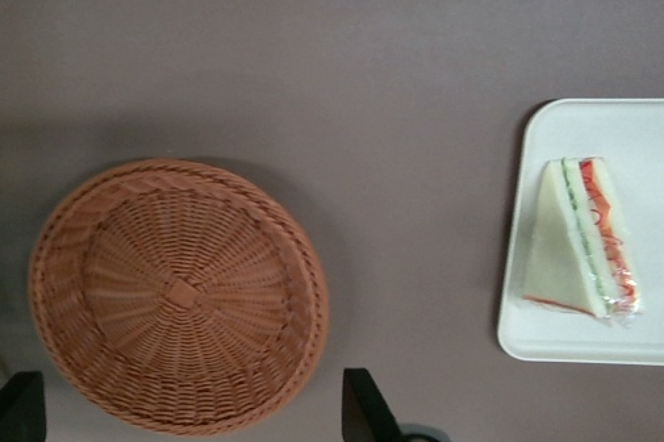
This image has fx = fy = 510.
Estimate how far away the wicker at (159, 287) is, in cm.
48.7
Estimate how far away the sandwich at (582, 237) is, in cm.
46.7
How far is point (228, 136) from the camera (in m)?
0.496
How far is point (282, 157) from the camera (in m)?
0.497
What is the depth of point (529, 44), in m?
0.450
